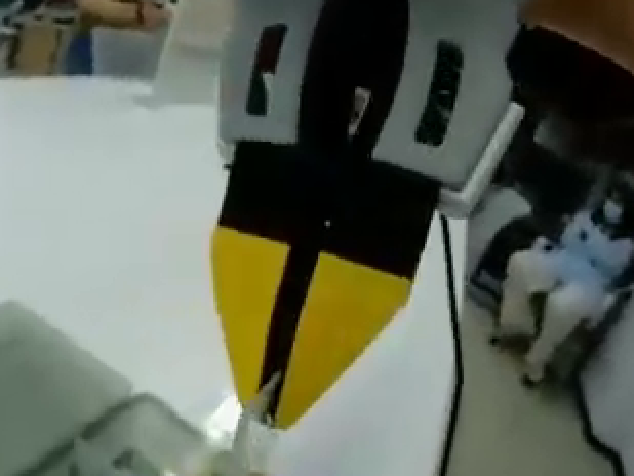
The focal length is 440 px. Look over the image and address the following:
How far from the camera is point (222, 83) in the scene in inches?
4.29

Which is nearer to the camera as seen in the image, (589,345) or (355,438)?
(355,438)

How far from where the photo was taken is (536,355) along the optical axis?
2.321 metres

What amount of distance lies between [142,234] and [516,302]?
252.7cm

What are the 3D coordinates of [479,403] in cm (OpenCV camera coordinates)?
(84.4, 77.6, 196.9)

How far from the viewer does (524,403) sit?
2164 millimetres

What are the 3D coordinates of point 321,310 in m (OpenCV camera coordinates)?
(0.001, 0.016, 0.095)

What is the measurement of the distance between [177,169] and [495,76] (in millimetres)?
628

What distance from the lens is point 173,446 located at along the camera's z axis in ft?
0.669

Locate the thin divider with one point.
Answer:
(247, 442)

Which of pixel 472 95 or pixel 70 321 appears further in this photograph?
pixel 70 321

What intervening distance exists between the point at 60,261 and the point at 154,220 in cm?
14.6

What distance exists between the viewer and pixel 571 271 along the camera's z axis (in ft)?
7.463

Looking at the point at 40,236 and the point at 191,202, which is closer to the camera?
the point at 40,236

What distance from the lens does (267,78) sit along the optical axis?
0.107 m

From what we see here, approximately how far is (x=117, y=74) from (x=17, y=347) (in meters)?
1.372

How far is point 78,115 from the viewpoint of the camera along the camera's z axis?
0.745 meters

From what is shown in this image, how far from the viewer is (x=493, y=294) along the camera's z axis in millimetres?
3094
